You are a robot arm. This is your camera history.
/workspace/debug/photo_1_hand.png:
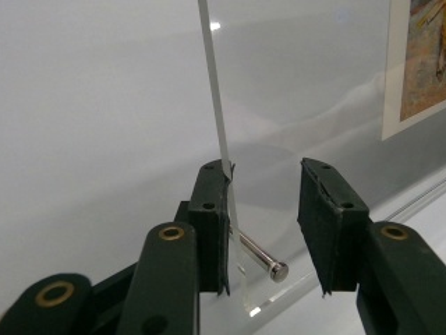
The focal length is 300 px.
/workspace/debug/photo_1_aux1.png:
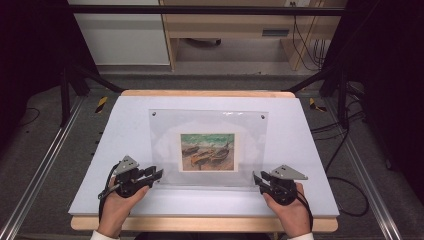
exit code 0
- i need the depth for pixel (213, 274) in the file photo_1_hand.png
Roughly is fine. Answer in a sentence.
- The distance from the camera to pixel (213, 274) in the file photo_1_hand.png is 80 millimeters.
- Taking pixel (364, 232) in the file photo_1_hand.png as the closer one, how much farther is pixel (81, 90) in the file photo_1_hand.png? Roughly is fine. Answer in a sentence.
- The extra depth of pixel (81, 90) in the file photo_1_hand.png over pixel (364, 232) in the file photo_1_hand.png is 129 millimeters.
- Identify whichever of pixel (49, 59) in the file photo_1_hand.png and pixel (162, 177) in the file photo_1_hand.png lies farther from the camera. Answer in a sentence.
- Measured from the camera, the farther of pixel (49, 59) in the file photo_1_hand.png and pixel (162, 177) in the file photo_1_hand.png is pixel (49, 59) in the file photo_1_hand.png.
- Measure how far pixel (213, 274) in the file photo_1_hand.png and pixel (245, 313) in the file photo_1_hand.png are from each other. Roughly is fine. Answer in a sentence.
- The Euclidean distance from pixel (213, 274) in the file photo_1_hand.png to pixel (245, 313) in the file photo_1_hand.png measures 60 millimeters.
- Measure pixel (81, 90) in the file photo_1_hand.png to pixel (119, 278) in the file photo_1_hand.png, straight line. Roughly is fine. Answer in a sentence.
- The actual distance between pixel (81, 90) in the file photo_1_hand.png and pixel (119, 278) in the file photo_1_hand.png is close to 170 millimeters.
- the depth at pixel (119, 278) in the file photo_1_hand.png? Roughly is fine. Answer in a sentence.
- In camera coordinates, pixel (119, 278) in the file photo_1_hand.png has a depth of 68 millimeters.
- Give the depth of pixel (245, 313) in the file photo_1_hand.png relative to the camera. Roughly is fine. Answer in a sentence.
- The range from the camera to pixel (245, 313) in the file photo_1_hand.png is 128 millimeters.
